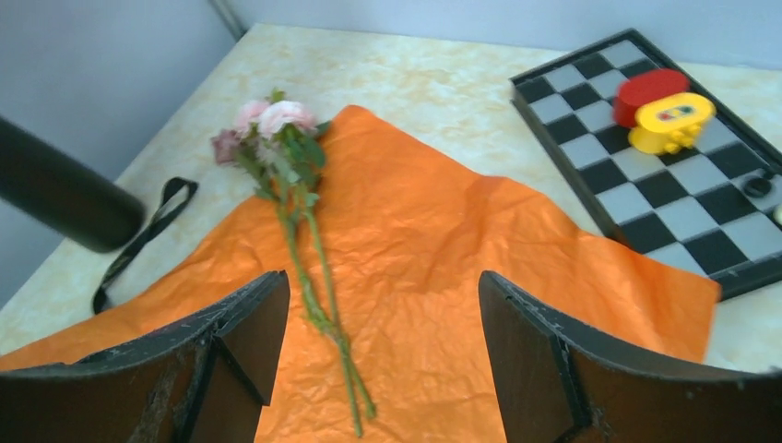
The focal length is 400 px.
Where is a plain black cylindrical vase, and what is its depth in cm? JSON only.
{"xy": [50, 185], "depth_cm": 48.6}
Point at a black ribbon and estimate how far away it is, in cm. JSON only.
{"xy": [164, 216], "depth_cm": 59.0}
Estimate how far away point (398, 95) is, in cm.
59.0
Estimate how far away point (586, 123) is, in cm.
43.1
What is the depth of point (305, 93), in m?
0.651
